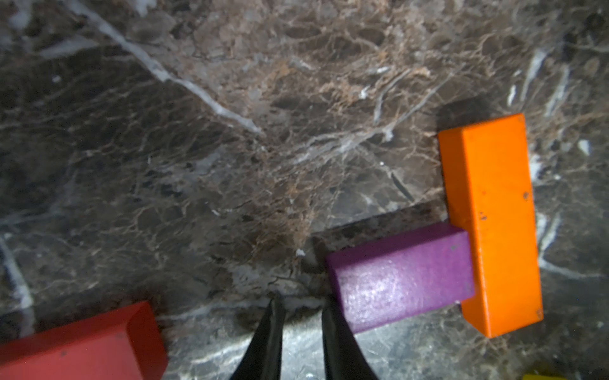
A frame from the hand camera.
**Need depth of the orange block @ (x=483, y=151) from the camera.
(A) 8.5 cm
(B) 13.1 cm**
(A) 8.5 cm

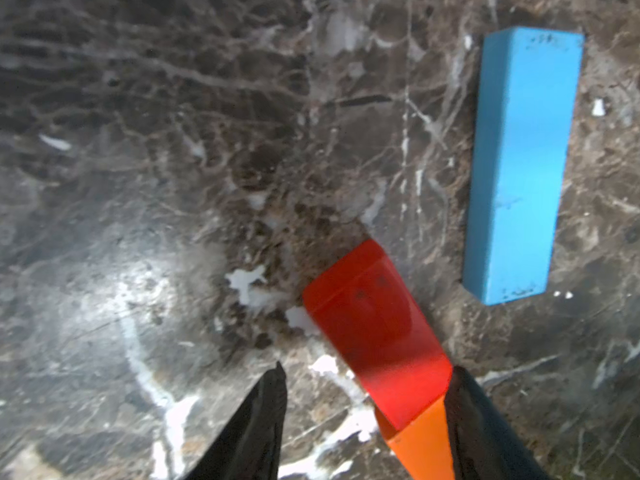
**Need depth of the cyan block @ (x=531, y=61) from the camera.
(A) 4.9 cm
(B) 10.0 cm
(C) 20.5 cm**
(B) 10.0 cm

